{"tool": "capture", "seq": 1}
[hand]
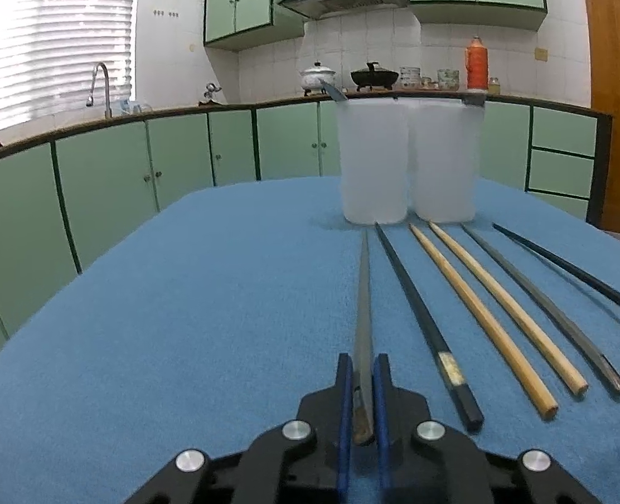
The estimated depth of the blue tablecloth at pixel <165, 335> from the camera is 18.1 centimetres.
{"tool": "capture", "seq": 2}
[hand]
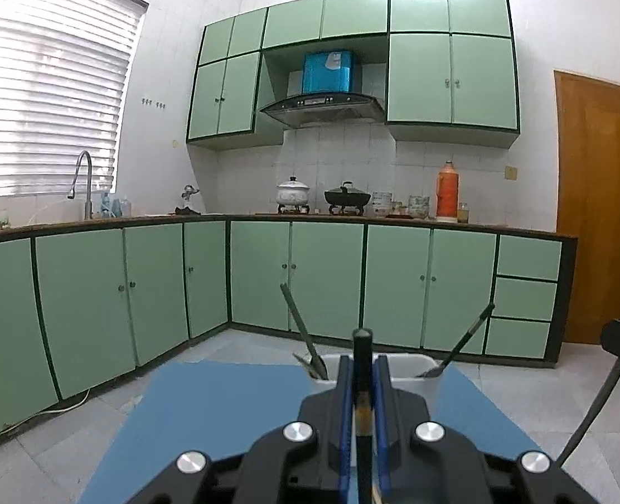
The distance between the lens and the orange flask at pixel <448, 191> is 176.3 centimetres.
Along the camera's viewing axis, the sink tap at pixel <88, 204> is 163.3 centimetres out.
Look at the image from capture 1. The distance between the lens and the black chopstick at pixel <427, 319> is 16.6 centimetres.
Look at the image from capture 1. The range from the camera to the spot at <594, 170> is 129.7 centimetres.
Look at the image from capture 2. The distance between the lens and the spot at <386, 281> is 188.6 centimetres.
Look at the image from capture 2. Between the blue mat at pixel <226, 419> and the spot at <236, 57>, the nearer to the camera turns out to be the blue mat at pixel <226, 419>.
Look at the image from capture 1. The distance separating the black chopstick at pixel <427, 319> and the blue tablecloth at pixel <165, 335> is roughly 14.6 centimetres.
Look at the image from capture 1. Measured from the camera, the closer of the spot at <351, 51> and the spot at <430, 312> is the spot at <430, 312>.
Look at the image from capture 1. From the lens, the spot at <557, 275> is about 20.3 centimetres away.
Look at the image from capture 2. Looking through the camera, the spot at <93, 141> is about 173.6 centimetres away.
